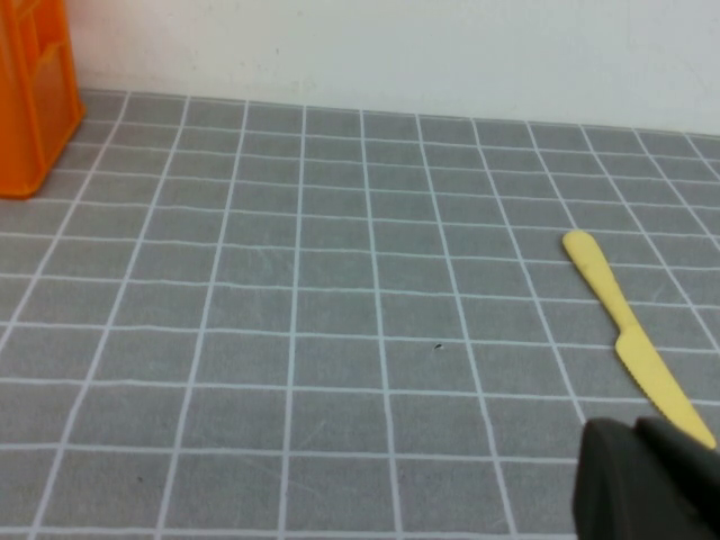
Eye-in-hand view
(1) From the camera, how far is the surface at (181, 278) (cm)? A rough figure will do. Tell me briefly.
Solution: The surface at (181, 278) is at a depth of 42cm.
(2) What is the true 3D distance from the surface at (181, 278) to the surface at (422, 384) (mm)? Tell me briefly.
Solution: Measured point to point, the surface at (181, 278) and the surface at (422, 384) are 161mm apart.
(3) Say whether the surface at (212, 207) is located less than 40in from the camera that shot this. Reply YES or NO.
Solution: YES
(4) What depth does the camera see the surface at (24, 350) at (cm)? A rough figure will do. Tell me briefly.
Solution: In this image, the depth of the surface at (24, 350) is roughly 36cm.
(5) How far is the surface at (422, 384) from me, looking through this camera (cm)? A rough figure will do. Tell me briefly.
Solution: The surface at (422, 384) is at a depth of 38cm.
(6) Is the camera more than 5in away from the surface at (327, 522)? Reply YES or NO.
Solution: YES
